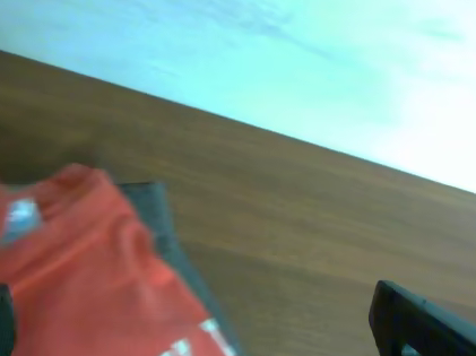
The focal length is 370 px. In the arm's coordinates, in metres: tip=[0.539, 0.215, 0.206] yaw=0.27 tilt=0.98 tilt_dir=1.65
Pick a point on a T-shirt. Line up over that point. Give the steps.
T-shirt: at (112, 318)
Where the gripper would land: (141, 331)
Gap right in the picture: about -0.014 m
Gap up in the picture: about 0.005 m
Picture right, in the arm's axes = (cos(yaw), sin(yaw)) = (cos(0.27), sin(0.27)) = (0.964, 0.267)
Picture up, in the arm's axes = (-sin(yaw), cos(yaw)) = (-0.267, 0.964)
Move = gap right * picture right + gap up * picture up = -0.014 * (0.964, 0.267) + 0.005 * (-0.267, 0.964) = (-0.015, 0.001) m
Target = tip + move = (0.539, 0.215) + (-0.015, 0.001) = (0.524, 0.216) m
Distance to move = sqrt((-0.015)^2 + 0.001^2) = 0.015 m
Lined up before the move (within 0.02 m)? 0.015 < 0.02, so yes
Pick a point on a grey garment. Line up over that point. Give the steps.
Grey garment: at (145, 194)
Where the gripper would land: (141, 331)
Gap right in the picture: about 0.002 m
Gap up in the picture: about 0.091 m
Picture right, in the arm's axes = (cos(yaw), sin(yaw)) = (cos(0.27), sin(0.27)) = (0.964, 0.267)
Picture up, in the arm's axes = (-sin(yaw), cos(yaw)) = (-0.267, 0.964)
Move = gap right * picture right + gap up * picture up = 0.002 * (0.964, 0.267) + 0.091 * (-0.267, 0.964) = (-0.022, 0.088) m
Target = tip + move = (0.539, 0.215) + (-0.022, 0.088) = (0.517, 0.303) m
Distance to move = sqrt((-0.022)^2 + 0.088^2) = 0.091 m
Lined up before the move (within 0.02 m)? 0.091 >= 0.02, so no
